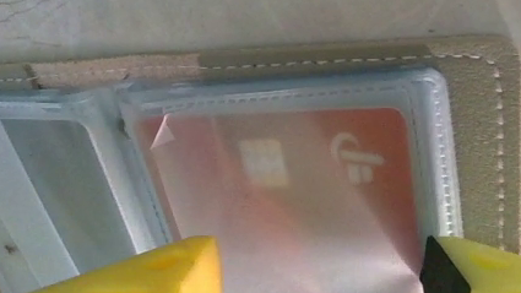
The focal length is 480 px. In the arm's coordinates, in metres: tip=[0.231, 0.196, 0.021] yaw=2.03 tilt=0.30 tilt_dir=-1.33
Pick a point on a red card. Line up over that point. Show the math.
Red card: at (299, 166)
Spot straight below the gripper: (329, 248)
Error right in the picture: about -0.005 m
Error up in the picture: about 0.018 m
Picture right, in the arm's axes = (cos(yaw), sin(yaw)) = (cos(2.03), sin(2.03)) = (-0.443, 0.896)
Picture up, in the arm's axes = (-sin(yaw), cos(yaw)) = (-0.896, -0.443)
Move = error right * picture right + error up * picture up = -0.005 * (-0.443, 0.896) + 0.018 * (-0.896, -0.443) = (-0.014, -0.012) m
New position = tip + move = (0.231, 0.196) + (-0.014, -0.012) = (0.217, 0.184) m
Length of the move = sqrt((-0.014)^2 + (-0.012)^2) = 0.018 m
Lined up before the move (within 0.02 m)? 0.018 < 0.02, so yes
